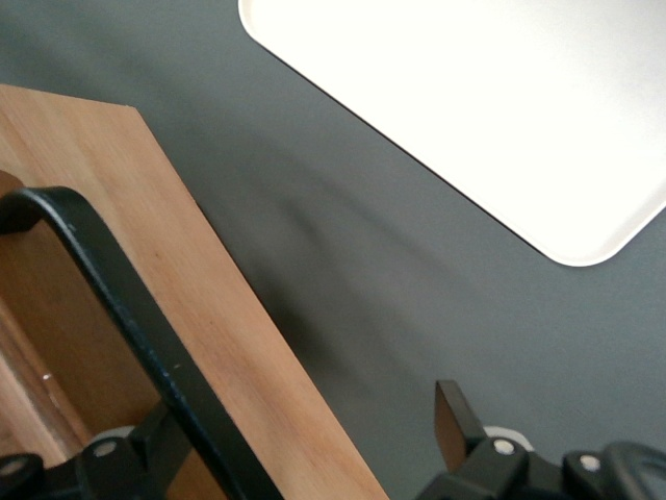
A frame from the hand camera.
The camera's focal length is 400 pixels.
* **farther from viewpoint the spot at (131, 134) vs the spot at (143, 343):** The spot at (131, 134).
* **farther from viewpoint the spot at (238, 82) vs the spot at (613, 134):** The spot at (238, 82).
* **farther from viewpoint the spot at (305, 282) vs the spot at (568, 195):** The spot at (305, 282).
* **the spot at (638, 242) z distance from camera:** 30.8 centimetres.
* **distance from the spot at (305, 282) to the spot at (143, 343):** 29.9 centimetres.
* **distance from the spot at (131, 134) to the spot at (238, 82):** 20.3 centimetres.
